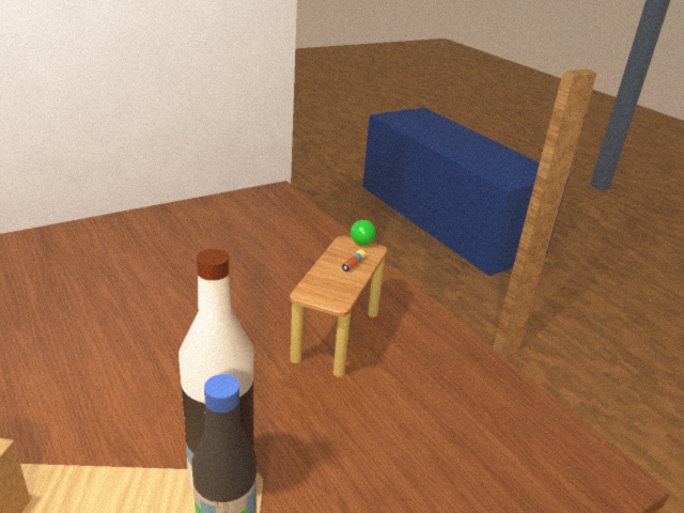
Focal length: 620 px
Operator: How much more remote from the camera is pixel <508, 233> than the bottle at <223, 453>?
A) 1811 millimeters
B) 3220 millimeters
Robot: A
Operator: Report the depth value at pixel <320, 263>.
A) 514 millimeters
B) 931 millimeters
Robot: B
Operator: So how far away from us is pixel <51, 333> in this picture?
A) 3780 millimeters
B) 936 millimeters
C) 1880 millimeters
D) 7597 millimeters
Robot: B
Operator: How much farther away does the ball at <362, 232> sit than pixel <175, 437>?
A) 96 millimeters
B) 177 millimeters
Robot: B
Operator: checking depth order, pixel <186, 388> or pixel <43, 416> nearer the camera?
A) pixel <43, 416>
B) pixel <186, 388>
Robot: B
